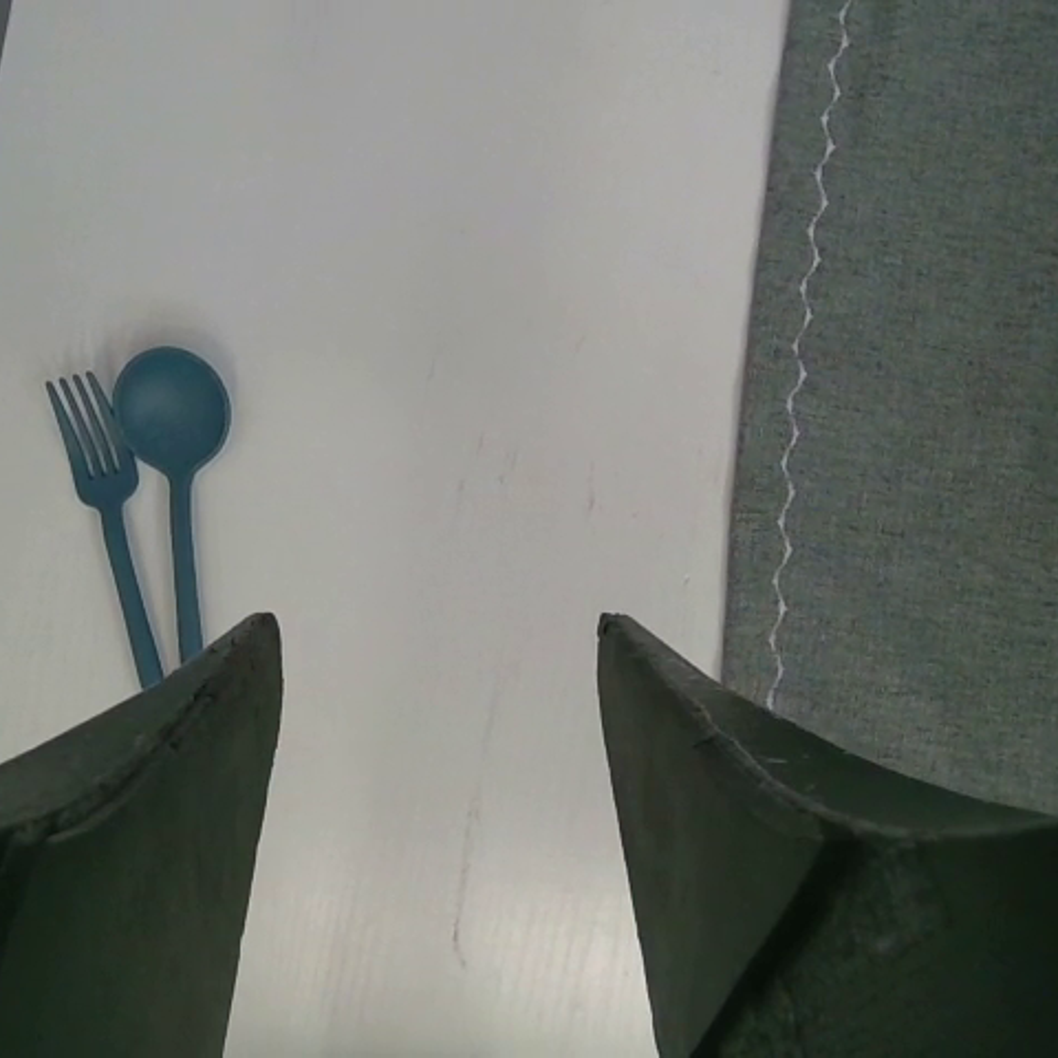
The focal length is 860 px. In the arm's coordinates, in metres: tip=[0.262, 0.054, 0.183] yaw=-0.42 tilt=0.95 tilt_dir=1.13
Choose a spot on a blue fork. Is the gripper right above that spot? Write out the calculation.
Blue fork: pixel (102, 463)
Where the gripper would land: (429, 614)
Offset right in the picture ≈ -0.122 m
Offset up in the picture ≈ 0.056 m
Picture right, in the arm's axes = (cos(yaw), sin(yaw)) = (cos(-0.42), sin(-0.42)) = (0.913, -0.408)
Picture up, in the arm's axes = (-sin(yaw), cos(yaw)) = (0.408, 0.913)
Move = offset right × picture right + offset up × picture up = -0.122 × (0.913, -0.408) + 0.056 × (0.408, 0.913) = (-0.089, 0.101) m
Goal = tip + move = (0.262, 0.054) + (-0.089, 0.101) = (0.173, 0.155) m
Distance to move = √((-0.089)² + 0.101²) = 0.135 m
Lined up (within 0.02 m)? 0.135 ≥ 0.02, so no
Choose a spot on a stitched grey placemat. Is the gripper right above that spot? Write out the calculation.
Stitched grey placemat: pixel (940, 457)
Where the gripper would land: (429, 614)
Offset right in the picture ≈ 0.200 m
Offset up in the picture ≈ 0.059 m
Picture right, in the arm's axes = (cos(yaw), sin(yaw)) = (cos(-0.42), sin(-0.42)) = (0.913, -0.408)
Picture up, in the arm's axes = (-sin(yaw), cos(yaw)) = (0.408, 0.913)
Move = offset right × picture right + offset up × picture up = 0.200 × (0.913, -0.408) + 0.059 × (0.408, 0.913) = (0.207, -0.028) m
Goal = tip + move = (0.262, 0.054) + (0.207, -0.028) = (0.469, 0.026) m
Distance to move = √(0.207² + (-0.028)²) = 0.209 m
Lined up (within 0.02 m)? 0.209 ≥ 0.02, so no
